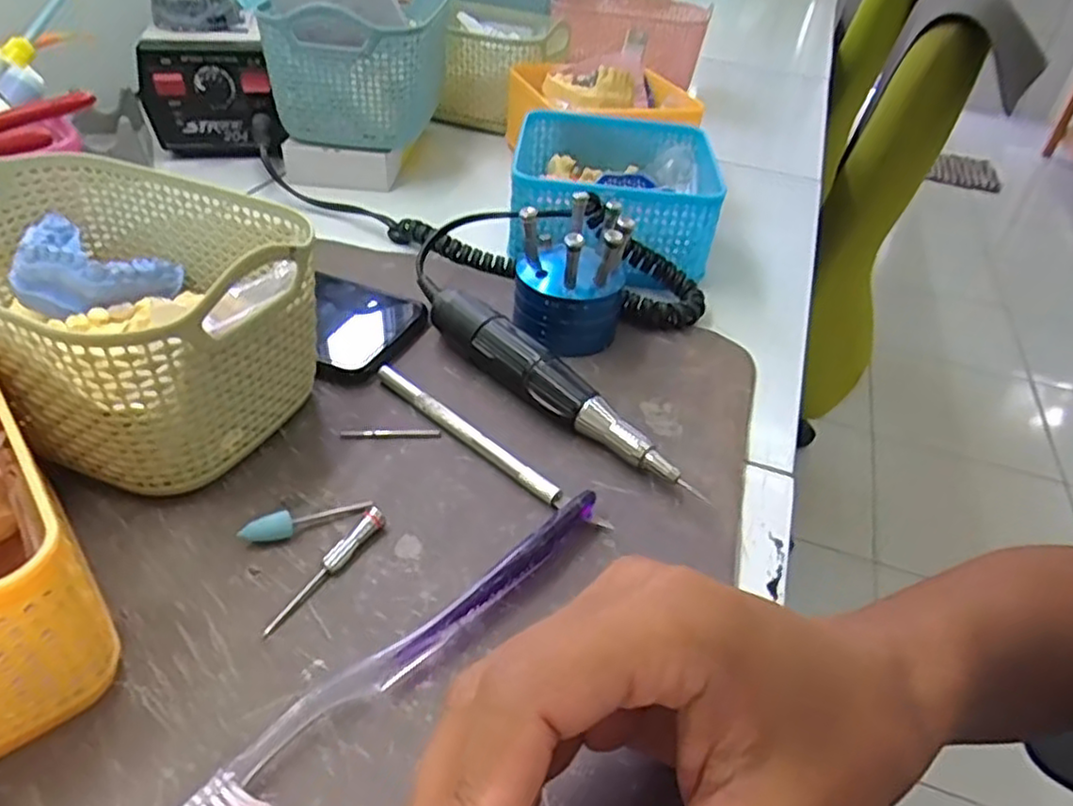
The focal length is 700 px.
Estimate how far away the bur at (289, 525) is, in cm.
27.3
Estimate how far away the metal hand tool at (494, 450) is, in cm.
31.4
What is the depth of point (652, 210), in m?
0.45
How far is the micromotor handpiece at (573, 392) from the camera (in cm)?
33.3
